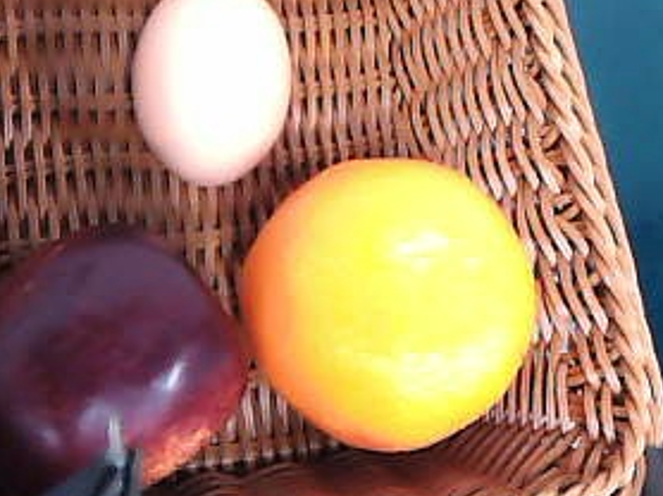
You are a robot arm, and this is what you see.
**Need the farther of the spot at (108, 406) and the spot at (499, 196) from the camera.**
The spot at (499, 196)

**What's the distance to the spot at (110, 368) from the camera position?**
241 mm

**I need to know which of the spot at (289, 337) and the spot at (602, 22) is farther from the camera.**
The spot at (602, 22)

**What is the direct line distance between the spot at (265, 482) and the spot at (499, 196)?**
106 mm

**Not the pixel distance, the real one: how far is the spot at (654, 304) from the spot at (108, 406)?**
201 mm

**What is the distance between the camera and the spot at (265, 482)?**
294 mm

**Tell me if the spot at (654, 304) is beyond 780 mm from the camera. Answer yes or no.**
No

